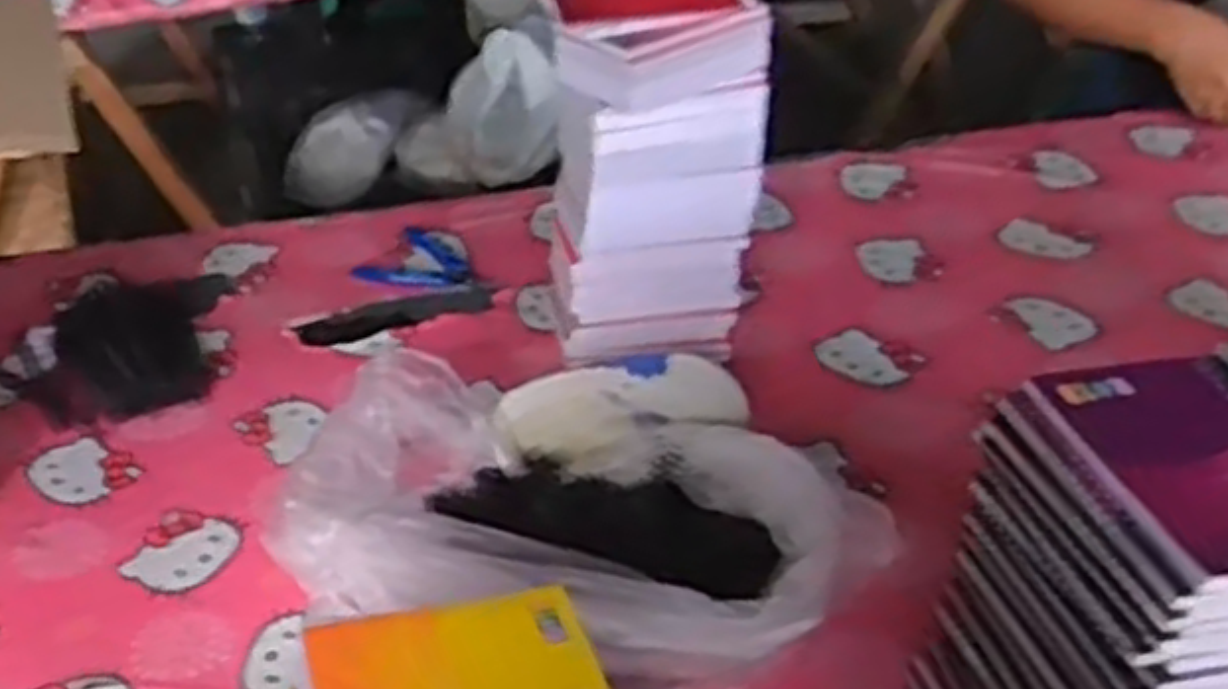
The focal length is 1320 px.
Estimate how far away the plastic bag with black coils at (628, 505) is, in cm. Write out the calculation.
Opposite edges: (293, 462), (858, 588)
Physical size ≈ 38.0 cm
Size in pixels = √((858 − 293)² + (588 − 462)²) = 579 px
Distance = focal length × physical size / size in pixels = 1320 × 38.0 / 579 = 86.6 cm
